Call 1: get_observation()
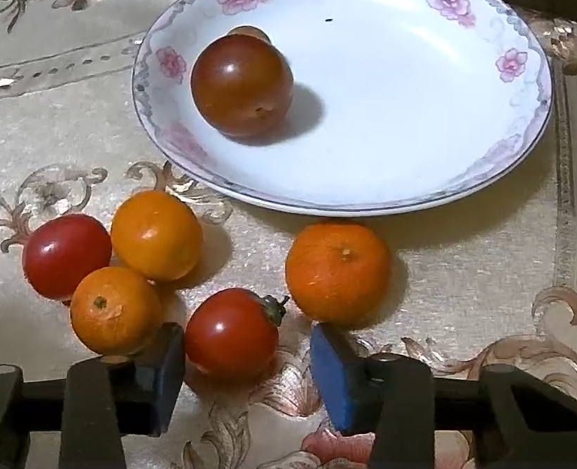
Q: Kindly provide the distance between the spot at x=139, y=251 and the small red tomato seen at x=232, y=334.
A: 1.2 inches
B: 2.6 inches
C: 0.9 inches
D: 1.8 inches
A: D: 1.8 inches
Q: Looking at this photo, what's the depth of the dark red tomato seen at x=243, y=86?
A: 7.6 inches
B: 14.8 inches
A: A: 7.6 inches
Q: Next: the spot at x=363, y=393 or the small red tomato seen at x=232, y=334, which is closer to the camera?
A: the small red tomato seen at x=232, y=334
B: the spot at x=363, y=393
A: B: the spot at x=363, y=393
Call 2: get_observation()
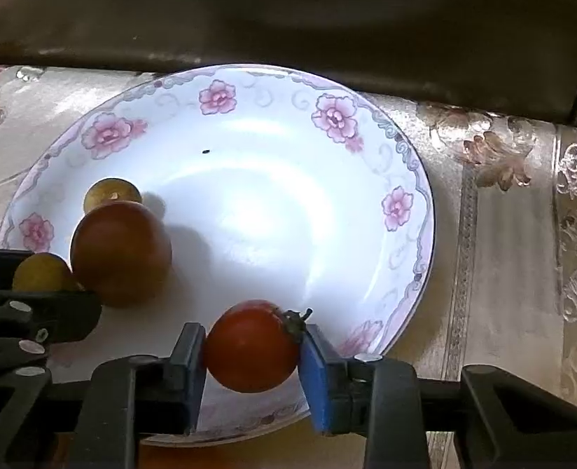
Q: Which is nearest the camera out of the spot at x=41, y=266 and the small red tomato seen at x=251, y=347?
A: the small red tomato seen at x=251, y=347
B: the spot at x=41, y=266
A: A: the small red tomato seen at x=251, y=347
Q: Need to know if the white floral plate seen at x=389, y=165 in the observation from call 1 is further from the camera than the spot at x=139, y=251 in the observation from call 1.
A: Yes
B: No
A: A: Yes
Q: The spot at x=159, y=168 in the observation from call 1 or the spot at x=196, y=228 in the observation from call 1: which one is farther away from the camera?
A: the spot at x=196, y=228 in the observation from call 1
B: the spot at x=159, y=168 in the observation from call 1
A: B: the spot at x=159, y=168 in the observation from call 1
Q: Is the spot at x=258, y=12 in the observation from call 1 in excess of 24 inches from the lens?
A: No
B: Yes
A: A: No
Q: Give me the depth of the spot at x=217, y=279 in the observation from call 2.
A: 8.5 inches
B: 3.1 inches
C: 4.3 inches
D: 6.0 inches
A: A: 8.5 inches
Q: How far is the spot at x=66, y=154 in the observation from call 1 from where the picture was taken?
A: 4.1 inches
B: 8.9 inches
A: B: 8.9 inches
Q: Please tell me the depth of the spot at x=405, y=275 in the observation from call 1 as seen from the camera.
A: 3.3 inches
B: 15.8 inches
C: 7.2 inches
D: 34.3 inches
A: C: 7.2 inches
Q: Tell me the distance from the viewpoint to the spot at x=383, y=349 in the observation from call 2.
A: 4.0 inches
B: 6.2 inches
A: B: 6.2 inches
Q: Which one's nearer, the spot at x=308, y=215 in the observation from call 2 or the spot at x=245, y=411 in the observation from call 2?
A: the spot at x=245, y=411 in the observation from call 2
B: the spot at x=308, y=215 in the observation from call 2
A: A: the spot at x=245, y=411 in the observation from call 2
